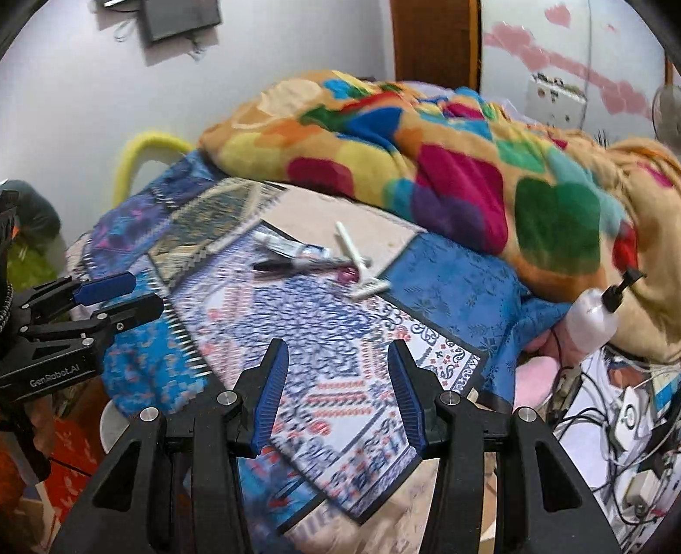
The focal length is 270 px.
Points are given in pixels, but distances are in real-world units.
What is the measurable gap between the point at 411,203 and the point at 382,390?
26.7cm

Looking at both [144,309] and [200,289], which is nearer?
[144,309]

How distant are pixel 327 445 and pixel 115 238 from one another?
19.40 inches

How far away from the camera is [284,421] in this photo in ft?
0.64

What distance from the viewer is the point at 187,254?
345mm

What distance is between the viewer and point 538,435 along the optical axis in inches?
2.03

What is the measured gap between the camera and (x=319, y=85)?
60.5 centimetres

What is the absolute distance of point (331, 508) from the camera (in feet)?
0.47

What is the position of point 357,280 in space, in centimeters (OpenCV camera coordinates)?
(1.8, 0.4, 27.9)

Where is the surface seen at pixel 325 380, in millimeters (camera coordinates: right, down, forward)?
(-13, 87, 215)

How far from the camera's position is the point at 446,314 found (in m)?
0.24

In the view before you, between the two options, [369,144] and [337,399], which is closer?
[337,399]

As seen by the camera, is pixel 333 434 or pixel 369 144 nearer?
pixel 333 434

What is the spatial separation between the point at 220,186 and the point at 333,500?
538 mm

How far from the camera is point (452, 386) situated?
196 mm

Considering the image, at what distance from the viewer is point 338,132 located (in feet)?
1.66

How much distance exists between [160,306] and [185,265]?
0.21 meters
